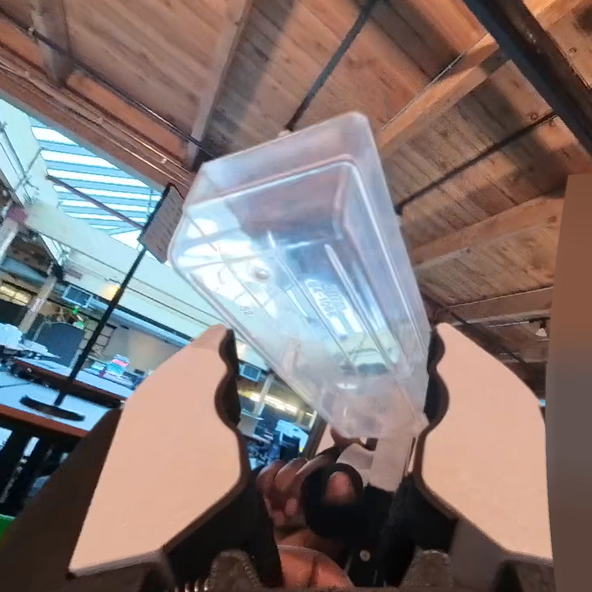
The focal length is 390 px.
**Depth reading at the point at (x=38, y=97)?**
13.6 ft from the camera.

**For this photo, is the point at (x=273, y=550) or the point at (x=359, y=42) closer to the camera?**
The point at (x=273, y=550) is in front.

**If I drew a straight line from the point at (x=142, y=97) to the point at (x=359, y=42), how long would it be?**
That's roughly 7.8 ft.

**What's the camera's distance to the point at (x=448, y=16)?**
It's 7.8 ft away.

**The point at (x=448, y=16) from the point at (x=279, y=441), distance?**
They're about 14.1 ft apart.

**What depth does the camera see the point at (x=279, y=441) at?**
Its depth is about 15.5 ft.

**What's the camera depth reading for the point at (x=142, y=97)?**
It's about 13.8 ft away.

